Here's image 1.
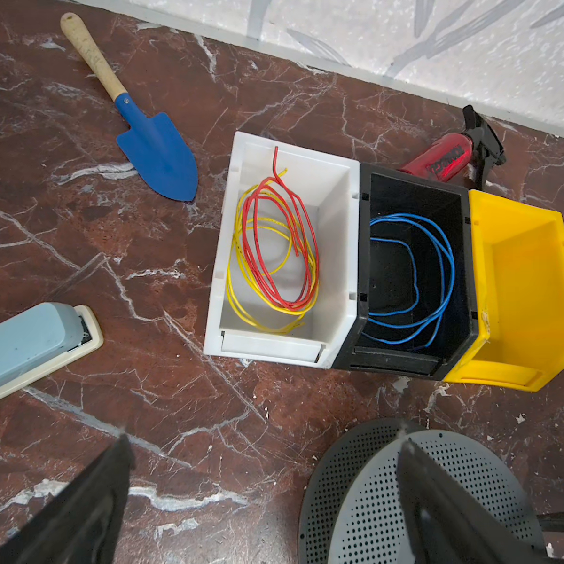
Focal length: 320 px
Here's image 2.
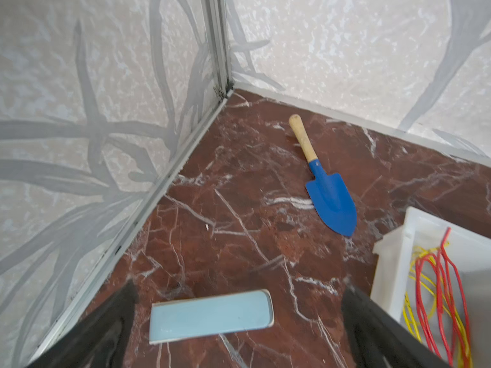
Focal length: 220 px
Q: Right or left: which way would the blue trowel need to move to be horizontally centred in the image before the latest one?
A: right
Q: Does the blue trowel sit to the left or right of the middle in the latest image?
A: right
